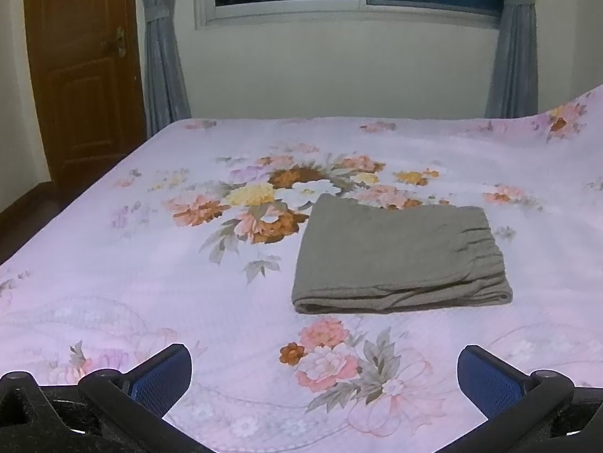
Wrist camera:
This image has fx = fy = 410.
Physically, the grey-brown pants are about 28.7 centimeters in length.
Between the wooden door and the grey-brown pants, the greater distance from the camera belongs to the wooden door.
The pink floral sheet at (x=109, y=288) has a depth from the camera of 56.4 centimeters.
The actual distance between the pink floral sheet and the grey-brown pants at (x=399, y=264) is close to 43.9 centimeters.
